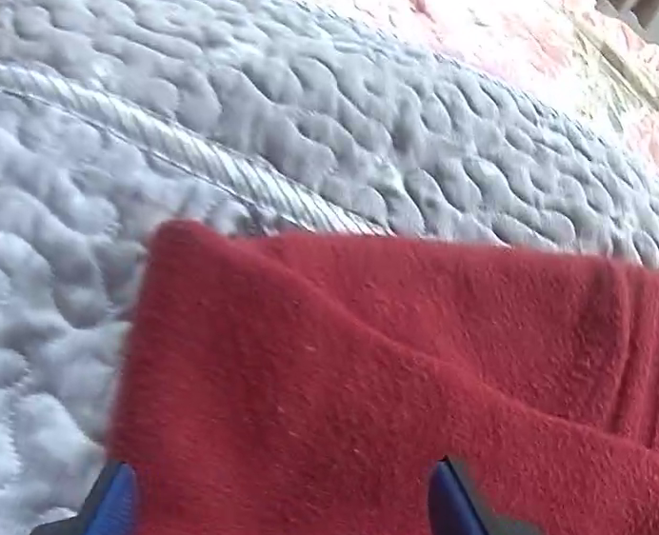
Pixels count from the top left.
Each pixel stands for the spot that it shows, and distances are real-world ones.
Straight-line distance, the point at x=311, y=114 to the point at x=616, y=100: 851 millimetres.
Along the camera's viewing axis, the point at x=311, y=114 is 252 millimetres out.
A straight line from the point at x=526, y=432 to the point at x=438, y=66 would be 211 millimetres long.
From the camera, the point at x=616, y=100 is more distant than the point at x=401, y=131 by 626 millimetres.
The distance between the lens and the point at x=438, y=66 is 311 millimetres.
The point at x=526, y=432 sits 181 millimetres from the camera.
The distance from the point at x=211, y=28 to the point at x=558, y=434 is 235 millimetres.
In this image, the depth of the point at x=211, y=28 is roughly 266 millimetres.
